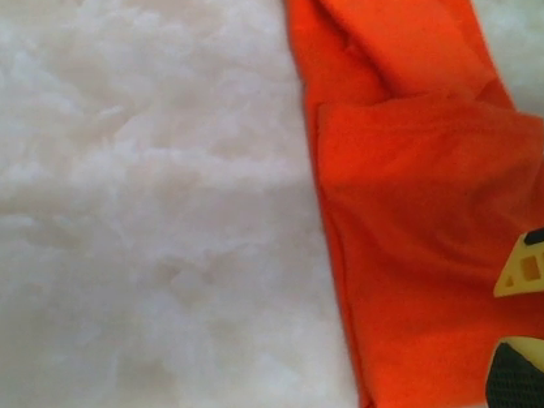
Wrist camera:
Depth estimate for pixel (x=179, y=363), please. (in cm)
25.0cm
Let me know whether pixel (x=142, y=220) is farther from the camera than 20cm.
Yep
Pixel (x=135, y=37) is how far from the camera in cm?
33.6cm
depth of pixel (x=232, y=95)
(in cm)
33.5cm
